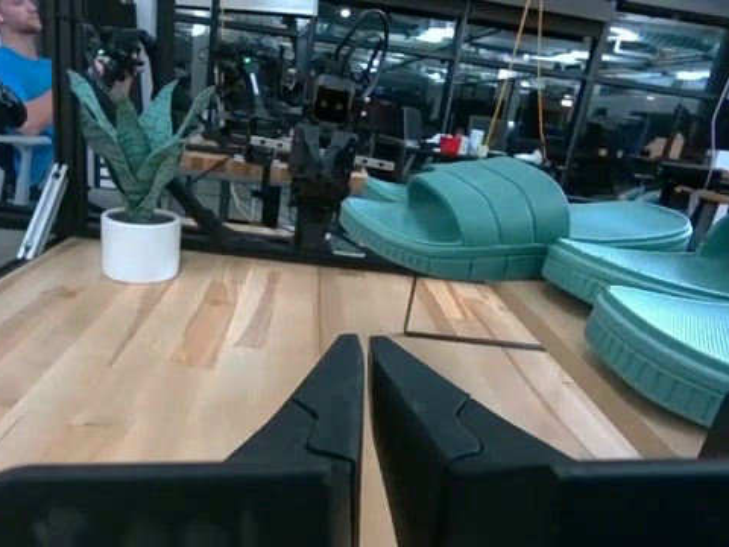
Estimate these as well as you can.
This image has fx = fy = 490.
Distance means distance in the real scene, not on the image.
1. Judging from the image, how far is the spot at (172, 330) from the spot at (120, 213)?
8.4 in.
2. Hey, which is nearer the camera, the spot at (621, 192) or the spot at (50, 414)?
The spot at (50, 414).
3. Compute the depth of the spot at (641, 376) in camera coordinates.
7.6 in.
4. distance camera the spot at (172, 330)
19.8 in.
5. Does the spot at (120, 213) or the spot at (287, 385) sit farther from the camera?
The spot at (120, 213).
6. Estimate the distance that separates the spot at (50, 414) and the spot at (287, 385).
7.5 in.
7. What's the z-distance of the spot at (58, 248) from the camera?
26.2 in.
